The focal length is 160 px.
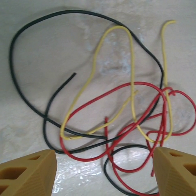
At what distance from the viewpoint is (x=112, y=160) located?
0.620 ft

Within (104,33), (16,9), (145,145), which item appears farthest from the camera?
(145,145)

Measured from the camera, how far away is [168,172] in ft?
0.238

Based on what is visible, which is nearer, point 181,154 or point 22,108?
point 181,154

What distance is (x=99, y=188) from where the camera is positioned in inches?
7.62

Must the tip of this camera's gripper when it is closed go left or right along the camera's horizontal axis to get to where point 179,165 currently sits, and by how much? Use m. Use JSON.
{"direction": "right", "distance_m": 0.032}

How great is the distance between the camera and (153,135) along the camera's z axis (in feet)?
0.691

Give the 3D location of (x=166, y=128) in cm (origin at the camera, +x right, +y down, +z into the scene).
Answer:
(9.5, 4.2, 21.6)

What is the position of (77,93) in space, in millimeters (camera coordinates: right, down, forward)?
(-23, -5, 180)

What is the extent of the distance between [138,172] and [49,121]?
13.3 cm

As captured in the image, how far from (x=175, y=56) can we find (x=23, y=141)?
0.216 m

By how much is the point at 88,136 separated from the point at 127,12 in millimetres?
155

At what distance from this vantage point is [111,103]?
19.2cm

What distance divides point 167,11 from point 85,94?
156mm

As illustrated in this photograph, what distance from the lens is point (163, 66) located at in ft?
0.689

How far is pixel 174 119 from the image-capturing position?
21.9cm

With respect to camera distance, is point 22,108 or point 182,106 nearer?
point 22,108

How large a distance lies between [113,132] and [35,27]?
145 mm

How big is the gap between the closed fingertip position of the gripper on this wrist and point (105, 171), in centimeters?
11.2

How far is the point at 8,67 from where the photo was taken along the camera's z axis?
0.160 m

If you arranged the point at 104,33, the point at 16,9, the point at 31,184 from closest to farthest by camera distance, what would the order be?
the point at 31,184, the point at 16,9, the point at 104,33

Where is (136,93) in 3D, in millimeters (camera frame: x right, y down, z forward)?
(49, -5, 201)

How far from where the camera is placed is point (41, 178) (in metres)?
0.075

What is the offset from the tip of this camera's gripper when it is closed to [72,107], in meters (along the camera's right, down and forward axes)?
(-0.032, -0.024, 0.082)

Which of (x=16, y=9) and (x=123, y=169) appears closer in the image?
(x=16, y=9)

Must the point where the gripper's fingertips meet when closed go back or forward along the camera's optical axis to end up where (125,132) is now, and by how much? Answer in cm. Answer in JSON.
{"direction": "forward", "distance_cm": 9.1}

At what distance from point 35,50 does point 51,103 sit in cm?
5.7
